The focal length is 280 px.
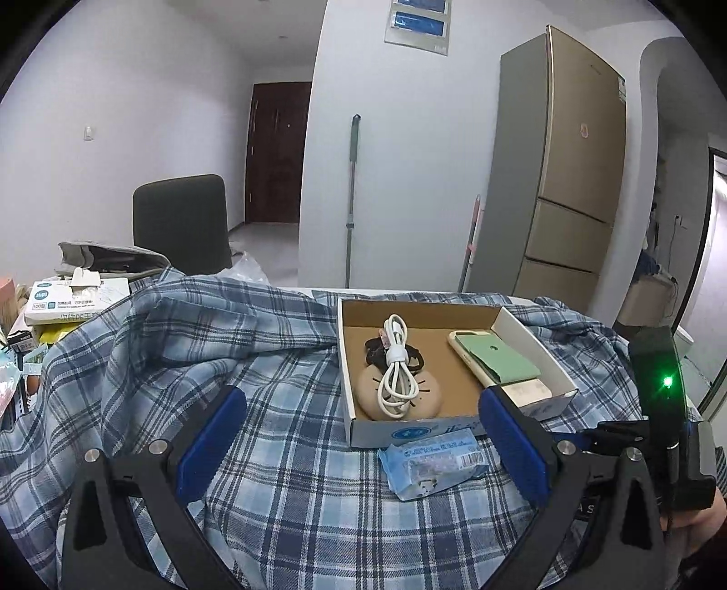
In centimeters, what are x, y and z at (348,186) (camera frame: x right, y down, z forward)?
(-7.0, -57.9, 126.5)

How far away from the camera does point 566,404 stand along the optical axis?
22.8 cm

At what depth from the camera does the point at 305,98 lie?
2981mm

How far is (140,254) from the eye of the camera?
340 millimetres

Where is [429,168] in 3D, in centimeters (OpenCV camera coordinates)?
(32.6, -68.4, 123.5)

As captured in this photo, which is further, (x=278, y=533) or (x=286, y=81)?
(x=286, y=81)

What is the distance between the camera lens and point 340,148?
1.174 m

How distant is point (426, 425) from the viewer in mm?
192

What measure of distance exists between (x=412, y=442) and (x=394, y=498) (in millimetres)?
46

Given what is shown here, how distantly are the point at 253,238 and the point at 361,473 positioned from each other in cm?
346.6

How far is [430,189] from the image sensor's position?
1286 mm

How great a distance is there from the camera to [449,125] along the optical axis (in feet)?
3.706

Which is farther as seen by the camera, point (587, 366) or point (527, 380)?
point (587, 366)

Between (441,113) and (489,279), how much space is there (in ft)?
2.857

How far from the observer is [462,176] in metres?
1.256

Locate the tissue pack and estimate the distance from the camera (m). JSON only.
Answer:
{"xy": [432, 468], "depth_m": 0.165}

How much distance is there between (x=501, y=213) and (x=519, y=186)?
19.3 cm

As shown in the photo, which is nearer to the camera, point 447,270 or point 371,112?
point 371,112
